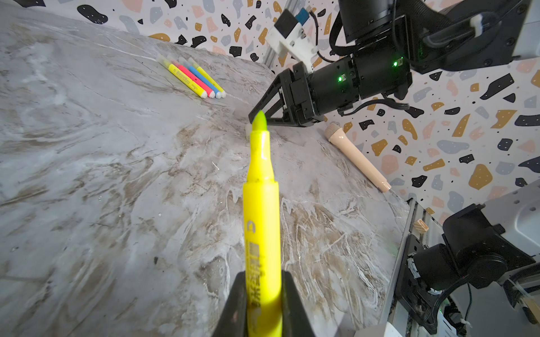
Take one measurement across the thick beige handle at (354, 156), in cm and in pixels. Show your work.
True size ≈ 20.6 cm
Edges: (334, 133), (385, 191)
Size in pixels = √((385 - 334)² + (191 - 133)²) = 77 px
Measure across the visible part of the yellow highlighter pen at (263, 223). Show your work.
True size ≈ 1.3 cm
Edges: (244, 224), (279, 223)
Size in pixels = √((279 - 244)² + (224 - 223)²) = 35 px
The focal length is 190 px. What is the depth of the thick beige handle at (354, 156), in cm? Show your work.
Depth = focal length × true size / size in pixels = 190 × 20.6 / 77 = 50.8 cm
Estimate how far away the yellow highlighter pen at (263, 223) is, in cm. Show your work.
Depth = focal length × true size / size in pixels = 190 × 1.3 / 35 = 7.1 cm
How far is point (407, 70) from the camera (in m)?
0.22
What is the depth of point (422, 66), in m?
0.20
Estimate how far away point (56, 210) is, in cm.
17.6
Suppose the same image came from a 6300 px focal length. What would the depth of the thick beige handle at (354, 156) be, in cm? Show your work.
Depth = focal length × true size / size in pixels = 6300 × 20.6 / 77 = 1685.5 cm
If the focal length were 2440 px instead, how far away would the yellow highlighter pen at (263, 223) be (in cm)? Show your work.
Depth = focal length × true size / size in pixels = 2440 × 1.3 / 35 = 90.6 cm
